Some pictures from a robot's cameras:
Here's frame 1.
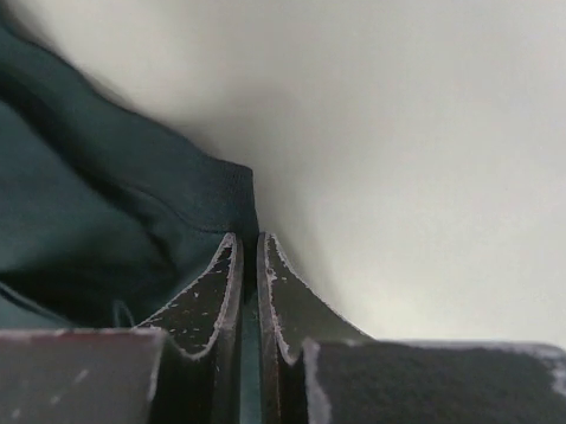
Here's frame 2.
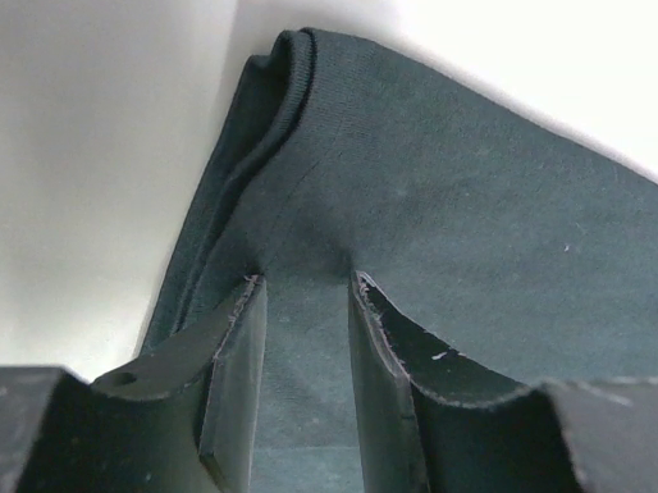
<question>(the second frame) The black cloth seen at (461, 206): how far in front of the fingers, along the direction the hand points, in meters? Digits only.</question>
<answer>0.019</answer>
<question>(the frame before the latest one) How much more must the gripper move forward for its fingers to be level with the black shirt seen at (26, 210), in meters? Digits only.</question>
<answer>0.011</answer>
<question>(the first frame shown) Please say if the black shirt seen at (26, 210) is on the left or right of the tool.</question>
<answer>left</answer>
